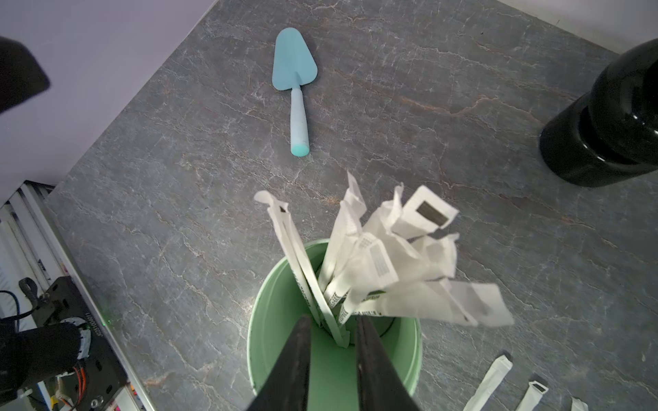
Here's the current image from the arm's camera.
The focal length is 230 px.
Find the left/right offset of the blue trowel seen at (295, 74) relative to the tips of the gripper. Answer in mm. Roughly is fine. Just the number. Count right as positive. -57
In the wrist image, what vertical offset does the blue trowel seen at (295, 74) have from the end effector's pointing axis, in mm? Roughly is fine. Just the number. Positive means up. 90
